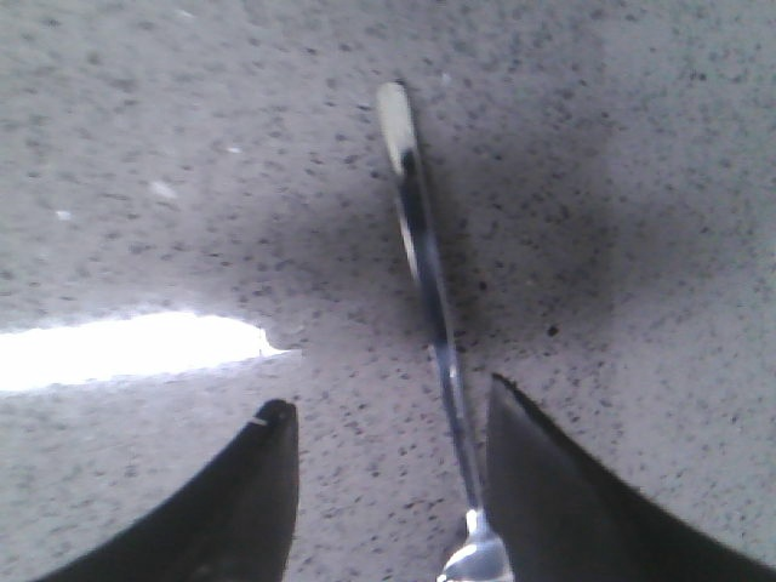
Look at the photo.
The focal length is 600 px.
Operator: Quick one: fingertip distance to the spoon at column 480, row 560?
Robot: about 11.0 cm
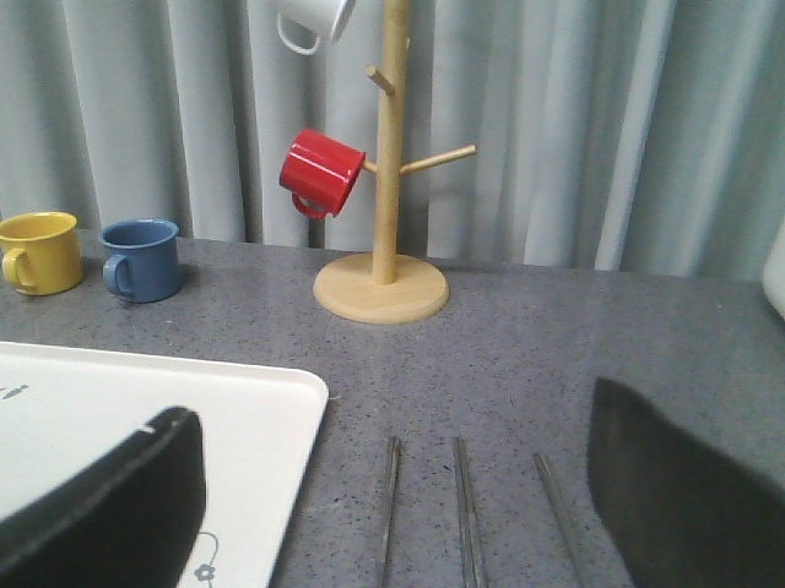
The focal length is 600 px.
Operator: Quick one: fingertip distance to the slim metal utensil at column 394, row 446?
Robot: about 35.1 cm
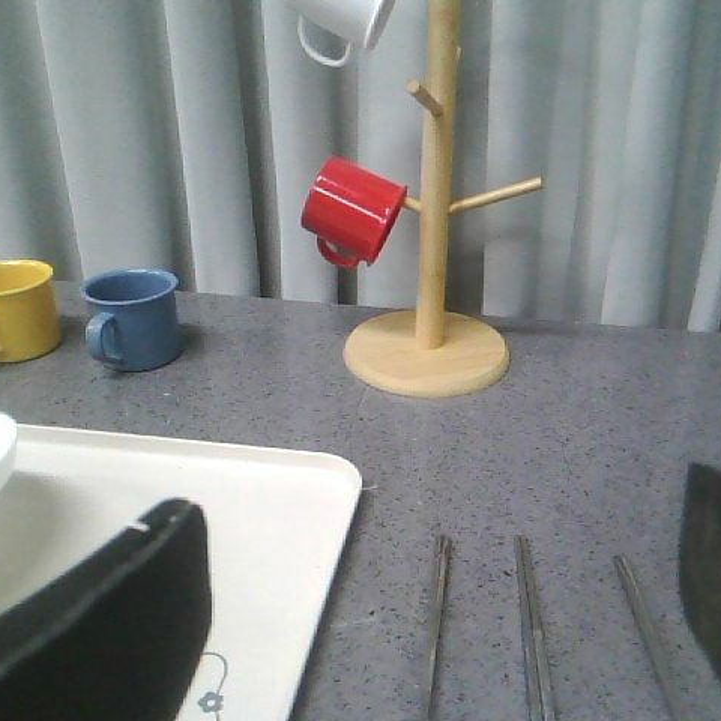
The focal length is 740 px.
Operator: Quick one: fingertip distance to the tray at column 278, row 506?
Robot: about 38.3 cm
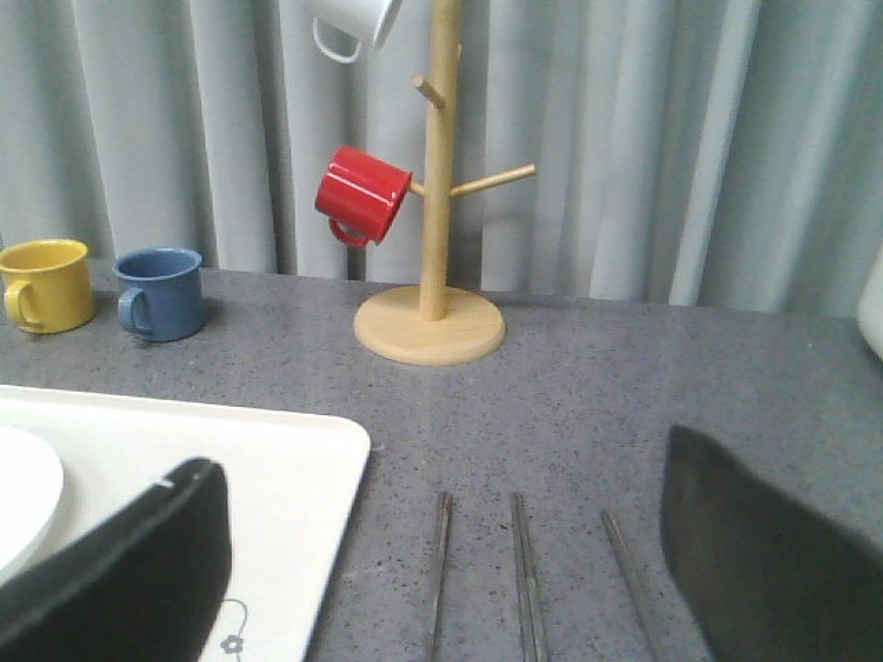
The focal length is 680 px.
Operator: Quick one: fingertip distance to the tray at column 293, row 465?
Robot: about 38.5 cm
